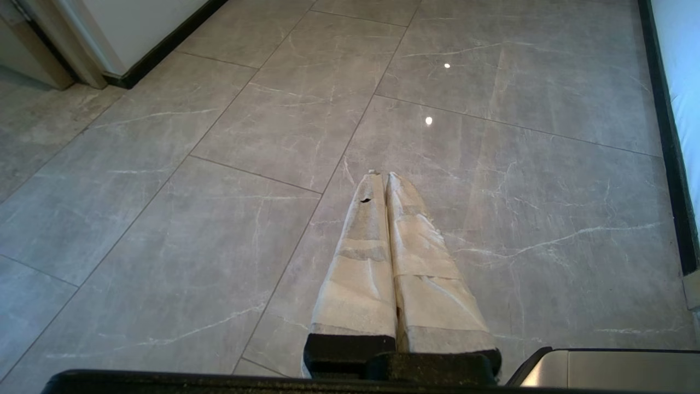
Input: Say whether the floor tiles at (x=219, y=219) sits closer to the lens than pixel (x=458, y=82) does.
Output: Yep
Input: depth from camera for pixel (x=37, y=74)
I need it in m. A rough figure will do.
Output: Roughly 1.16 m
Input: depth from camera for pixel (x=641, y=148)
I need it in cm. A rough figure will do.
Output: Roughly 99 cm
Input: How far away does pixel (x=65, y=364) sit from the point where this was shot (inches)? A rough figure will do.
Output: Roughly 27 in
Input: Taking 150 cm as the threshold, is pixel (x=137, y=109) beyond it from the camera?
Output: Nope
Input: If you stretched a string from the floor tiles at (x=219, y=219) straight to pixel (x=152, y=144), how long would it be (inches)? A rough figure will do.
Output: Roughly 14 in
